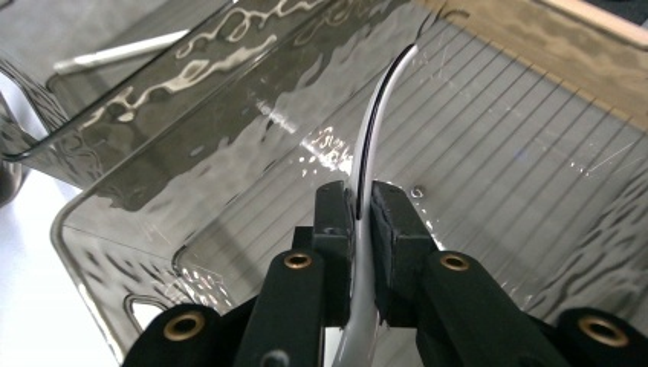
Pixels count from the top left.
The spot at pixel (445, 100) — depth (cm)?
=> 20.7 cm
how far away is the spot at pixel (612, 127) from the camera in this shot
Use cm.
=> 18.5 cm
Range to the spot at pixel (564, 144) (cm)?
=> 18.4 cm
